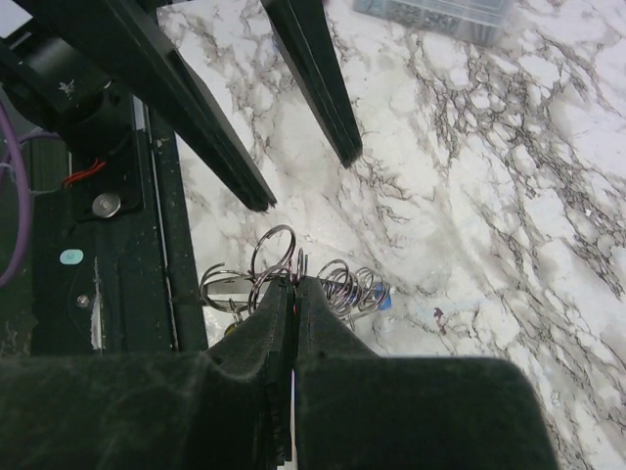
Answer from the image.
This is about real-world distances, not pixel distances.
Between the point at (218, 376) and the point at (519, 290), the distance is 37.7cm.
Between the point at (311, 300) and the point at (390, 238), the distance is 28.0cm.
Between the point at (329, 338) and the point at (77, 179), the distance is 42.6cm.
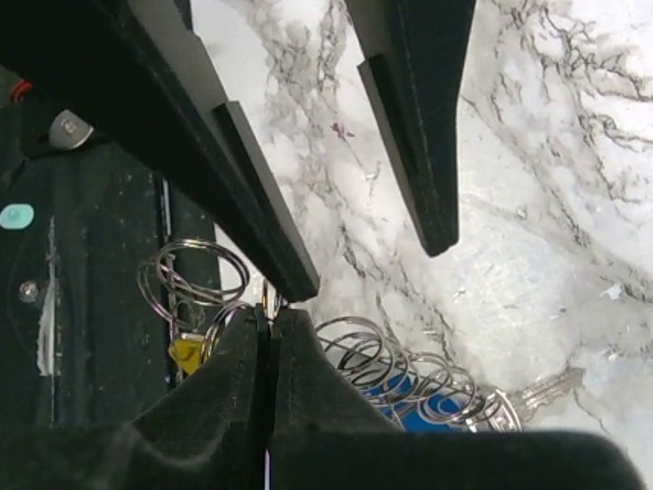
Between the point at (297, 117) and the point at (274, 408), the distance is 26.3cm.
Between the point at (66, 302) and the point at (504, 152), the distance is 24.0cm.
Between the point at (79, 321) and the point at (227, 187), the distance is 23.8cm.
